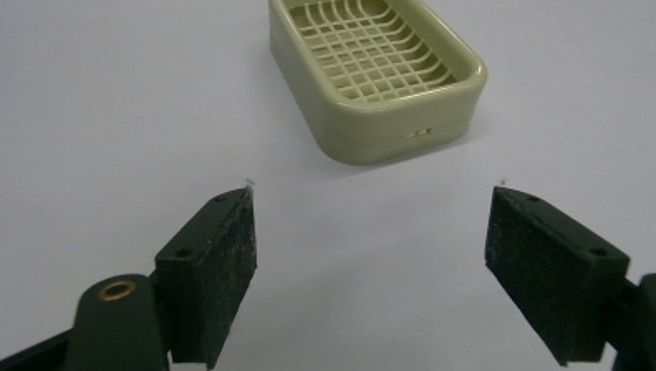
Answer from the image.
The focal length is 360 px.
> What's the range from the camera to the spot at (380, 77)?
194 millimetres.
> The spot at (532, 134): more than 400 millimetres from the lens or not?
No.
> Report the depth value at the spot at (532, 154).
184 millimetres.
